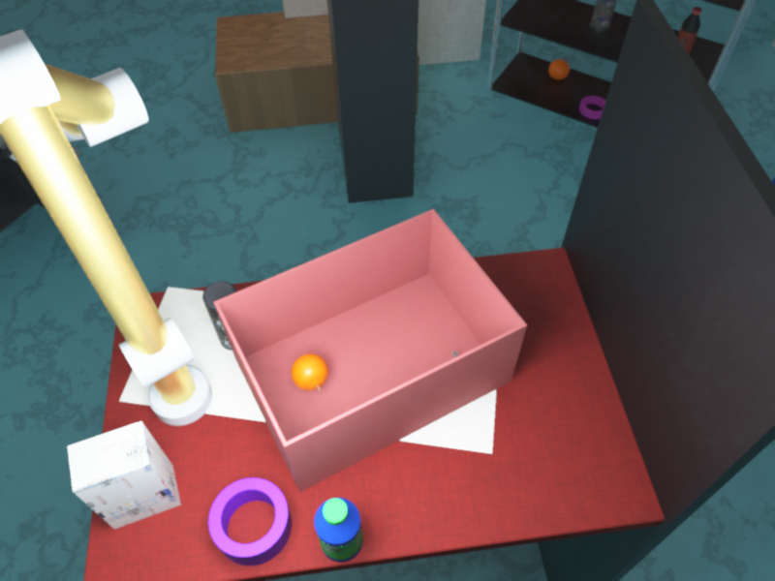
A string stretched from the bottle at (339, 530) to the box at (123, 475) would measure twenty-nine centimetres.
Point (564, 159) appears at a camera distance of two hundred fifty-six centimetres.
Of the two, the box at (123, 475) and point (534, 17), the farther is point (534, 17).
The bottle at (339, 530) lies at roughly eighty-seven centimetres from the camera.
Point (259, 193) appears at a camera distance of two hundred forty-eight centimetres.
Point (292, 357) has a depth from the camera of one hundred fourteen centimetres.
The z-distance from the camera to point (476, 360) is ninety-eight centimetres.
